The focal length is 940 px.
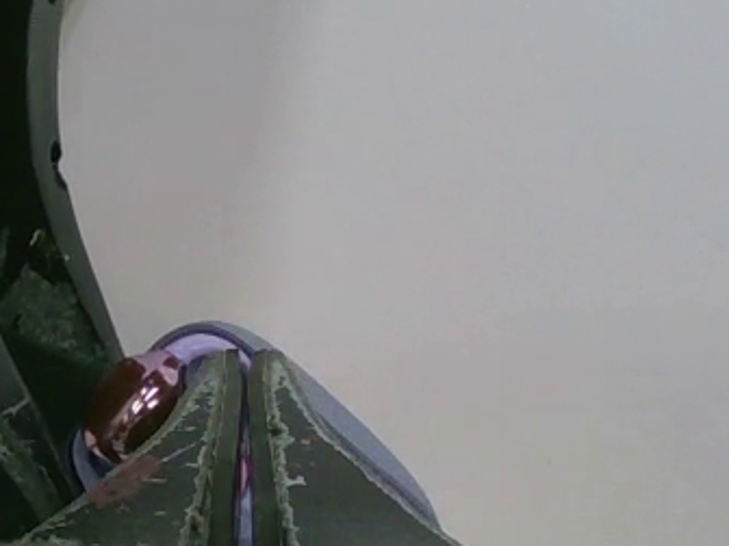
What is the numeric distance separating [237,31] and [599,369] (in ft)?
1.203

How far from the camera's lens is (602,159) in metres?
0.601

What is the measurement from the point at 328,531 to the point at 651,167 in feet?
1.785

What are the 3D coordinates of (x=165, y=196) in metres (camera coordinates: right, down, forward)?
(-0.166, -0.064, 0.769)

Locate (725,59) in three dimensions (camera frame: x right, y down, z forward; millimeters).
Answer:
(209, -125, 563)

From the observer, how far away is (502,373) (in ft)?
2.118

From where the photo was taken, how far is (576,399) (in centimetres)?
62.4

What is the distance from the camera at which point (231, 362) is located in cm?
13.7

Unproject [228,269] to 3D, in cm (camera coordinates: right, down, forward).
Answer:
(-11.0, -0.3, 74.5)

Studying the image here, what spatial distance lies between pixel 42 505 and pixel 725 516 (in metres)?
0.540

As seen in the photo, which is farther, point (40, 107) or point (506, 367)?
point (506, 367)

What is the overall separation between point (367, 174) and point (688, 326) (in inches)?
9.33

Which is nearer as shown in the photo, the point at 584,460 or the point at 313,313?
the point at 584,460

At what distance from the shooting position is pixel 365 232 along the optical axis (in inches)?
26.94

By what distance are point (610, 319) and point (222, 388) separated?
1.683 feet

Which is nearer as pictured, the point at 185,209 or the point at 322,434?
the point at 322,434

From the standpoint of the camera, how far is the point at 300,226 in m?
0.711

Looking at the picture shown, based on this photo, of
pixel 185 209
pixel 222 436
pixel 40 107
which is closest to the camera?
pixel 222 436

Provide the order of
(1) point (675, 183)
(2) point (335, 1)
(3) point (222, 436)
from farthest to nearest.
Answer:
(2) point (335, 1) > (1) point (675, 183) > (3) point (222, 436)

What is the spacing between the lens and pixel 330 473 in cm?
9.7

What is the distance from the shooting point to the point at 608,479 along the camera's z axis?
2.030 ft

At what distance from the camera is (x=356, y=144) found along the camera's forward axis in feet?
2.235

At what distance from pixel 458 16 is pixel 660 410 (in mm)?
286
